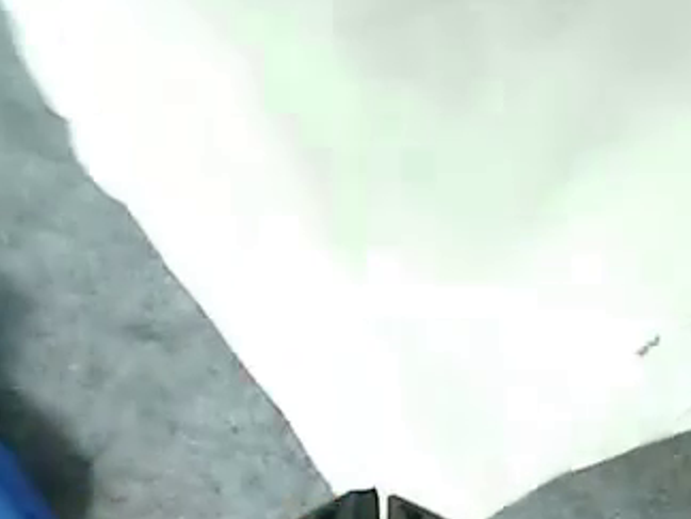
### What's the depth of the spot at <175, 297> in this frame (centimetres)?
About 18.3 cm from the camera.

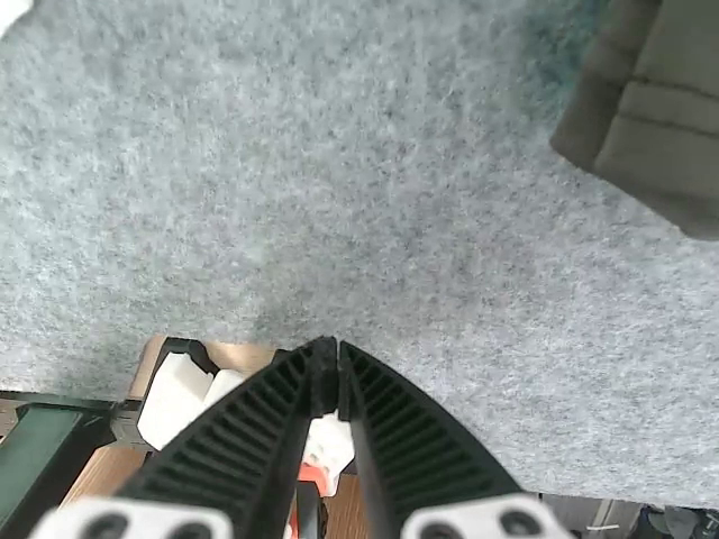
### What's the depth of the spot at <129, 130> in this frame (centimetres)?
About 17.4 cm from the camera.

